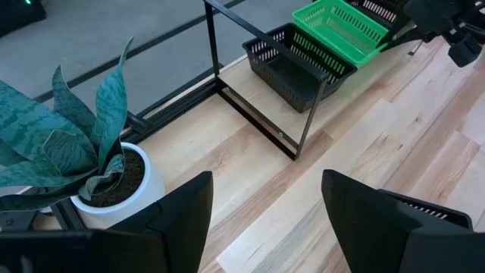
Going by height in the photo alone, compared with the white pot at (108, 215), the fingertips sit higher.
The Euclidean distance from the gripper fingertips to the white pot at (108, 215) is 26 centimetres.
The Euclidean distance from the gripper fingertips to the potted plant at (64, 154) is 20 centimetres.
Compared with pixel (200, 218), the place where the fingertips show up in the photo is higher.
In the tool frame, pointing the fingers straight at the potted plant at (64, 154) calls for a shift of 17 centimetres to the left and 3 centimetres down.
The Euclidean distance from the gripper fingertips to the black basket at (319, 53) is 37 centimetres.
